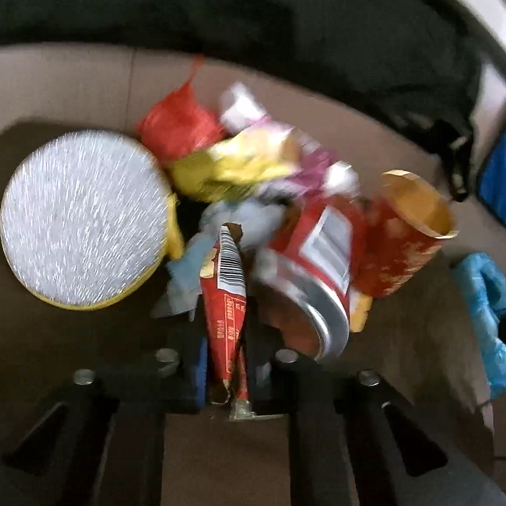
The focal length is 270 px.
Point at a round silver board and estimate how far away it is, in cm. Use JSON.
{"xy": [83, 215], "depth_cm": 13.3}
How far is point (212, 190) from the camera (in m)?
0.170
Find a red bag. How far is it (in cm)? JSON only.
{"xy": [178, 126], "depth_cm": 17.6}
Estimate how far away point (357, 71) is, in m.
0.200
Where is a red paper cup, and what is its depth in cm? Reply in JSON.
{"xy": [388, 261], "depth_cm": 15.9}
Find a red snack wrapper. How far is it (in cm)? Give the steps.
Location: (222, 279)
Edge pixels: (205, 315), (244, 312)
Apparent size = sqrt((244 - 205)^2 + (315 - 312)^2) = 39 px
True size: about 1.5 cm
Distance from the camera = focal length * true size / apparent size = 270 * 1.5 / 39 = 10.4 cm
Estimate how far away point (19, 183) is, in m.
0.126
